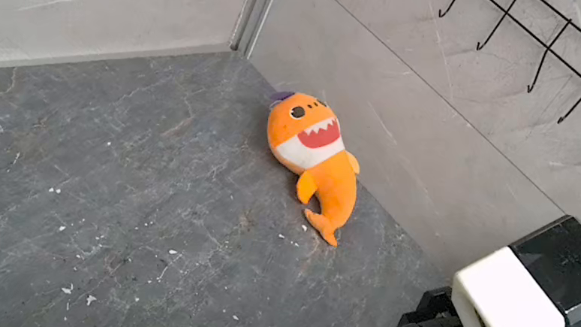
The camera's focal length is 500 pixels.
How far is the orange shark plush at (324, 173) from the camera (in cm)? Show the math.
Actual size ≈ 20.9 cm
Opposite edges: (282, 92), (348, 219)
Apparent size = sqrt((348 - 282)^2 + (219 - 92)^2) = 143 px
Depth = focal length * actual size / apparent size = 500 * 20.9 / 143 = 73.1 cm
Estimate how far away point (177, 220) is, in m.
0.634
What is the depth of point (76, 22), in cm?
73.9
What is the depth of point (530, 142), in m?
0.738
